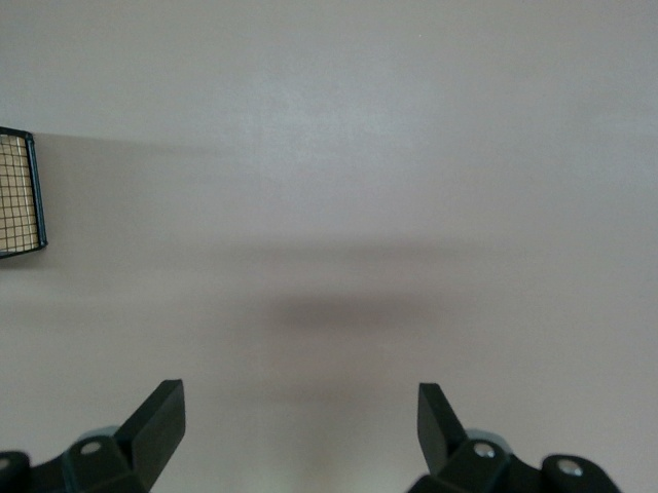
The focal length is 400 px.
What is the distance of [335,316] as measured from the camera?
567 millimetres

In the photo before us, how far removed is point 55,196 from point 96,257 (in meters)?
0.10

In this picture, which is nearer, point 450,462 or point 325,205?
point 450,462

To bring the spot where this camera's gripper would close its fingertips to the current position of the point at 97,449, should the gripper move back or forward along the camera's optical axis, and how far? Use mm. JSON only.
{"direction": "back", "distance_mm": 55}

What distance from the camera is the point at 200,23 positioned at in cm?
49.8

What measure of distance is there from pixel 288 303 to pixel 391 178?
0.735ft

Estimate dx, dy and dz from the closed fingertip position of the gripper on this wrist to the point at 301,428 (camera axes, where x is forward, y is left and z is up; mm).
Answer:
(434, 34, -213)

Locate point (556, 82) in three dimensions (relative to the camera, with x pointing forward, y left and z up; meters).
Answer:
(0.512, -0.293, 0.215)

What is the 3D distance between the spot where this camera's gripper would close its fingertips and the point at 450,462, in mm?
73

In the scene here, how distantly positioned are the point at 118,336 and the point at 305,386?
0.921 feet

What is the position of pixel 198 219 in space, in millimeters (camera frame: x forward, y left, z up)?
(541, 181, 39)

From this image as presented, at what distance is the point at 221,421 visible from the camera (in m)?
0.59

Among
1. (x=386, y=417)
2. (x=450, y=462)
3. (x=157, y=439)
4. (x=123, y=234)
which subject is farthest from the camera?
(x=386, y=417)

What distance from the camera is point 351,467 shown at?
610mm

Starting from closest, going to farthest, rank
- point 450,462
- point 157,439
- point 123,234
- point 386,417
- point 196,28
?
point 450,462, point 157,439, point 196,28, point 123,234, point 386,417

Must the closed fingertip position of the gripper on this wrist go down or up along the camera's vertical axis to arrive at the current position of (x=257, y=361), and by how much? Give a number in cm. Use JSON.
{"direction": "down", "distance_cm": 10.5}

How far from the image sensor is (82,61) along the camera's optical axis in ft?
1.66

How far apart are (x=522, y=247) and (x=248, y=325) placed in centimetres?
40.1

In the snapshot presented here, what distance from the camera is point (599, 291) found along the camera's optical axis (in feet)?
1.85

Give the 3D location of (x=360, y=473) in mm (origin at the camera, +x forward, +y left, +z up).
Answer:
(612, -45, -351)

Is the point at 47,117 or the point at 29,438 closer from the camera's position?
the point at 47,117

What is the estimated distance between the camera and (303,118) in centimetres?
51.9

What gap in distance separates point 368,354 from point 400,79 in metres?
0.38

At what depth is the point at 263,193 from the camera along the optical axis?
0.54 m

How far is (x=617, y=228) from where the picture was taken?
0.55 m

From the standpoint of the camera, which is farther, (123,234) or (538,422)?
(538,422)

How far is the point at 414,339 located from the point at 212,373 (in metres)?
0.30
